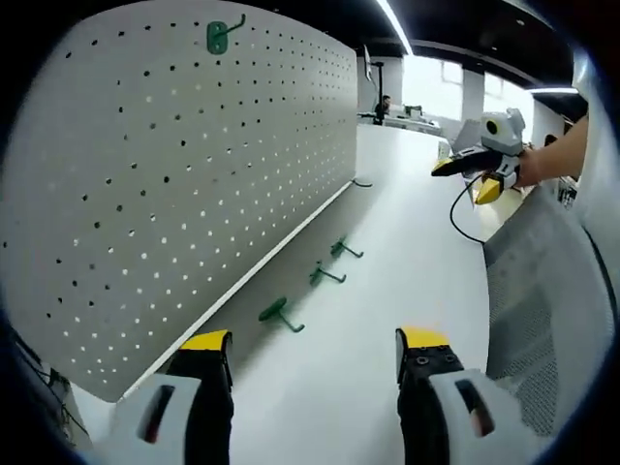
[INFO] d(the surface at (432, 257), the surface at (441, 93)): 5614 mm
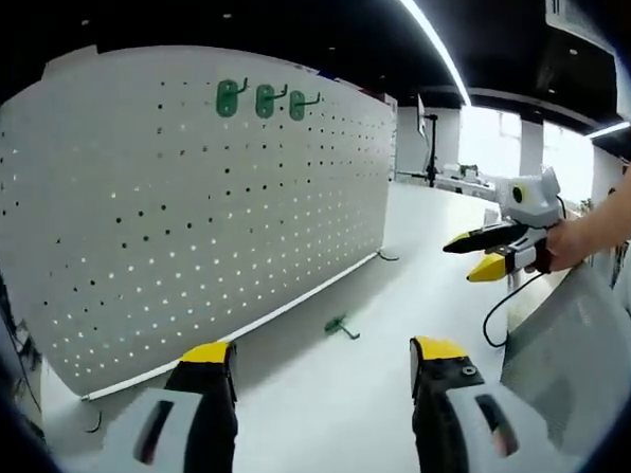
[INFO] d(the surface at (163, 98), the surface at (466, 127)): 5937 mm
